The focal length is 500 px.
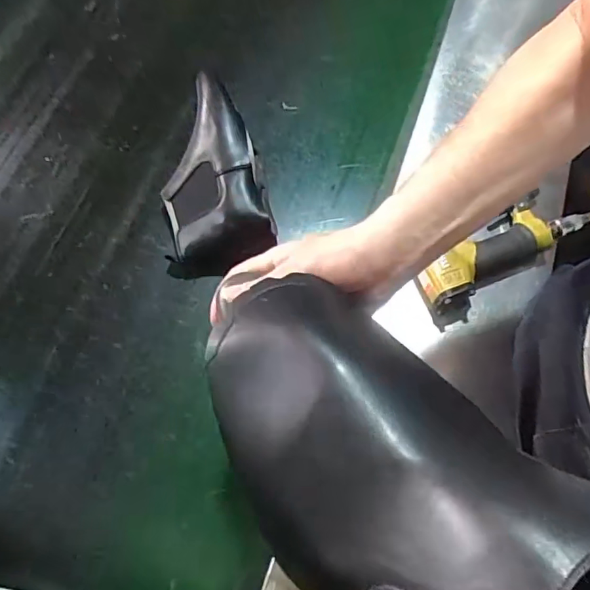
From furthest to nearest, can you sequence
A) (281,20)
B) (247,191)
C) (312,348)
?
(281,20), (247,191), (312,348)

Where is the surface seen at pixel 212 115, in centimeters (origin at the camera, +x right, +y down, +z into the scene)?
(-10.9, -23.6, 65.7)

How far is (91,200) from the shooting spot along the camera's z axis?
0.726m

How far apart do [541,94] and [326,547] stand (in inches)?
12.60

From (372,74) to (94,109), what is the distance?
0.500 metres

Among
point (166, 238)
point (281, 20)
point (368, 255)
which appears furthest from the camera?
point (281, 20)

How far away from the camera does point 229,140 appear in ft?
2.131

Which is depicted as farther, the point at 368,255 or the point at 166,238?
the point at 166,238

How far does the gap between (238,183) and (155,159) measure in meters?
0.193

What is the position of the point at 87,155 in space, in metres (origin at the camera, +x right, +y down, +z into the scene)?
(-0.314, -0.212, 0.754)

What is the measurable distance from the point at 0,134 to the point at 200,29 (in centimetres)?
49.7

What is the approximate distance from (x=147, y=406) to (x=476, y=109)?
472 millimetres

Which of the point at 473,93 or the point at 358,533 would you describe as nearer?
the point at 358,533

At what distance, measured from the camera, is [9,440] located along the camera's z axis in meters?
0.602

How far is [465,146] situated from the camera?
355mm

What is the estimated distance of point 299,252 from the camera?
357 mm

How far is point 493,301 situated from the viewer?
629mm

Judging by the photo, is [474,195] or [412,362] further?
[474,195]

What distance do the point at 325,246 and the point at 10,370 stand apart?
0.487 metres

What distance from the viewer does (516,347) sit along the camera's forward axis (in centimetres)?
53.7

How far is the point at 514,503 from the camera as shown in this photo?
226 mm

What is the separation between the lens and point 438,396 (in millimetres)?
295

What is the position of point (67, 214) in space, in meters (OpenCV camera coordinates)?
(-0.328, -0.116, 0.716)
